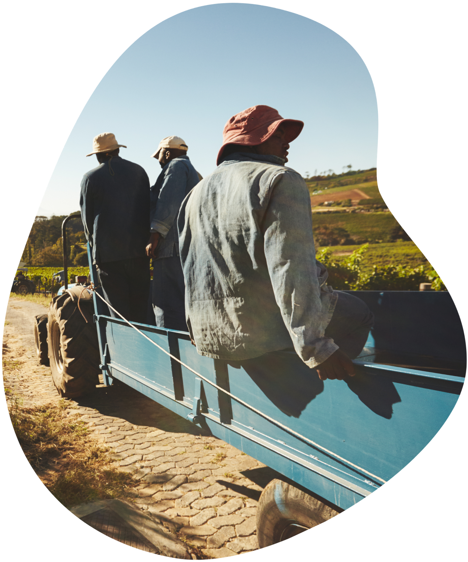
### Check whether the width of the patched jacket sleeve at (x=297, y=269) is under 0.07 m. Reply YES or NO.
NO

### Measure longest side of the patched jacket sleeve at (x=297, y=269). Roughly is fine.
0.6 m

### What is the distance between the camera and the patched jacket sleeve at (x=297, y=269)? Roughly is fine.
1.7 m

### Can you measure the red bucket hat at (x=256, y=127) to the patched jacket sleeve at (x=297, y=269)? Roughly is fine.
0.6 m

